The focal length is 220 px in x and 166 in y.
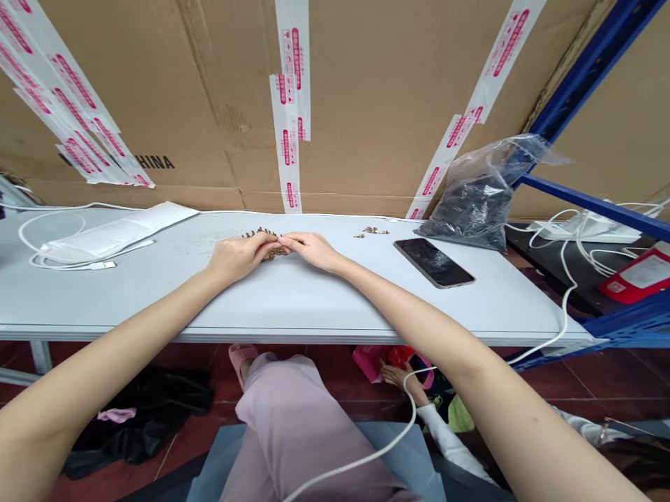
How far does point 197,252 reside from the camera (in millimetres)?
419

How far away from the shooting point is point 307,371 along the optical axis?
18.26 inches

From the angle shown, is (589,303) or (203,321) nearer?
(203,321)

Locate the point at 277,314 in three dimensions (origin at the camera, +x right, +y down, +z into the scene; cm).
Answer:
(-7.7, 11.2, 29.4)

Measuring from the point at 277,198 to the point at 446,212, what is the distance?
0.39 m

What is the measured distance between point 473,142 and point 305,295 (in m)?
0.51

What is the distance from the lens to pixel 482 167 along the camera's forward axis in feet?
1.32

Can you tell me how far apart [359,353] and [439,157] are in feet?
3.04

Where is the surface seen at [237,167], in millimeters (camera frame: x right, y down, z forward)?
(-214, -243, 482)

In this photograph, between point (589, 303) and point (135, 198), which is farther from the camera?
point (135, 198)

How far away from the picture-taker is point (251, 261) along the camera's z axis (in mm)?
314

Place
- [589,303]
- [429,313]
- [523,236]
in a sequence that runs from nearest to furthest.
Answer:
[429,313], [589,303], [523,236]

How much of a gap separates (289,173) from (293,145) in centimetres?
7.2

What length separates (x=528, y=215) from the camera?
595 mm

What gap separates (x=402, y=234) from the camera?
50.1 cm

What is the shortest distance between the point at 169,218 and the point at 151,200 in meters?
0.10

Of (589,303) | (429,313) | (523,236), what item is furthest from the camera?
(523,236)

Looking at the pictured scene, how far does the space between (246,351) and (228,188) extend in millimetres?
744

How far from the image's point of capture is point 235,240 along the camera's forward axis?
30.4cm

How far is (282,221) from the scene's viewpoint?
526 mm

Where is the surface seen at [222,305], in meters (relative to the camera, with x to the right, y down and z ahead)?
(-0.155, 0.100, 0.304)

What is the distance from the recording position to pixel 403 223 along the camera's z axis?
541mm

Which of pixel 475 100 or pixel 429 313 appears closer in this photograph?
pixel 429 313
